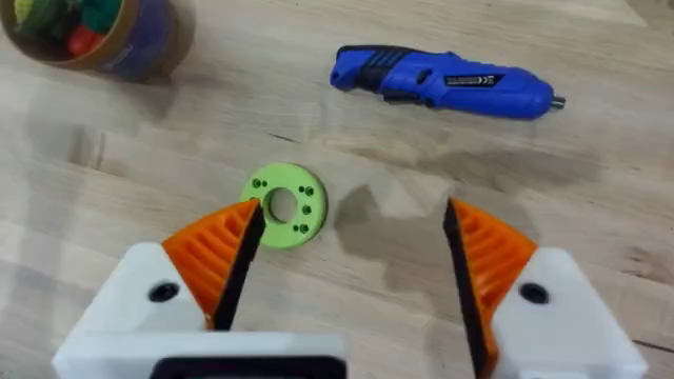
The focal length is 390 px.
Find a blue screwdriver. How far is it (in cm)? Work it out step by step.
Location: (415, 77)
Endpoints: (334, 67), (554, 94)
Apparent span = √((554 - 334)² + (94 - 67)²) = 222 px
Physical span ≈ 19.3 cm
Distance = focal length × physical span / apparent span = 390 × 19.3 / 222 = 33.9 cm
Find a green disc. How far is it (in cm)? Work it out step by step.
Location: (289, 177)
Endpoints: (268, 164), (305, 241)
Apparent span = √((305 - 268)² + (241 - 164)²) = 85 px
Physical span ≈ 8.9 cm
Distance = focal length × physical span / apparent span = 390 × 8.9 / 85 = 40.8 cm
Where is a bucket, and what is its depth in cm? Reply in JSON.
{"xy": [127, 56], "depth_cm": 37.8}
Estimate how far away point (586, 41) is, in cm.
36.9
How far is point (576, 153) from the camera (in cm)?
36.8
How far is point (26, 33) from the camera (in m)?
0.383
